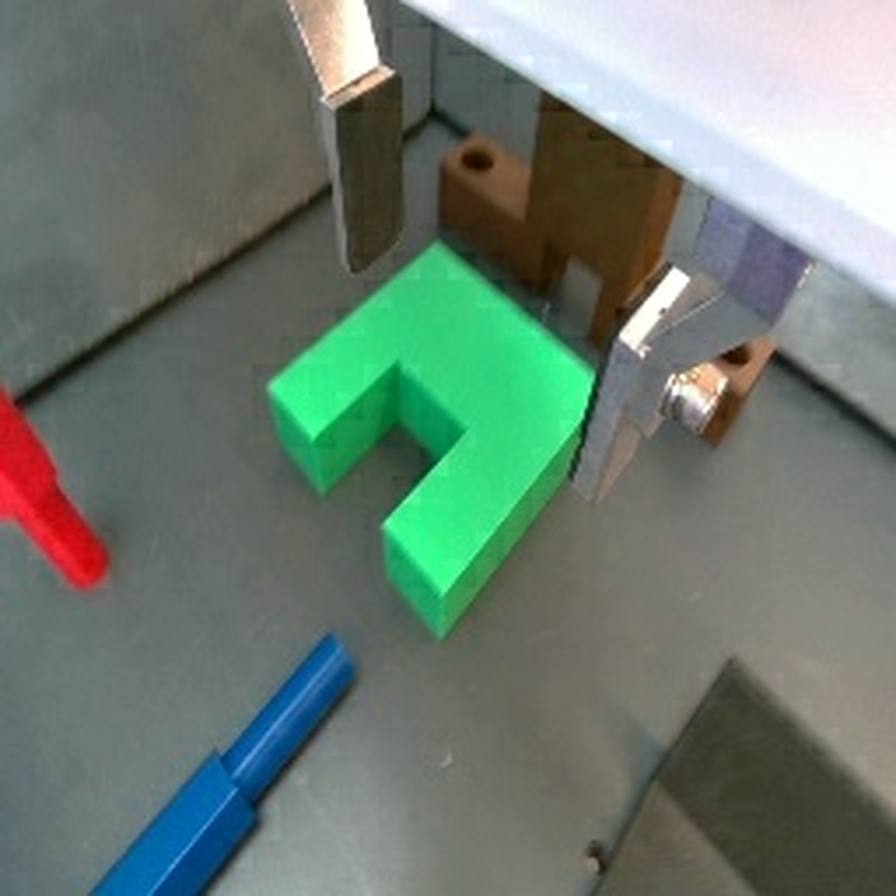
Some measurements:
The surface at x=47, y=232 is 3.9 centimeters above the tabletop.
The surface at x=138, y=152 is 4.6 centimeters above the tabletop.
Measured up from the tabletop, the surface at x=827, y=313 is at 2.3 centimeters.
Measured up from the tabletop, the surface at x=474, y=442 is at 2.9 centimeters.
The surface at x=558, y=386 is 3.0 centimeters above the tabletop.
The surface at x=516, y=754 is 0.0 centimeters above the tabletop.
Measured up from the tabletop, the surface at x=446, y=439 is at 1.5 centimeters.
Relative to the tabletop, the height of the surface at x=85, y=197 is 4.2 centimeters.
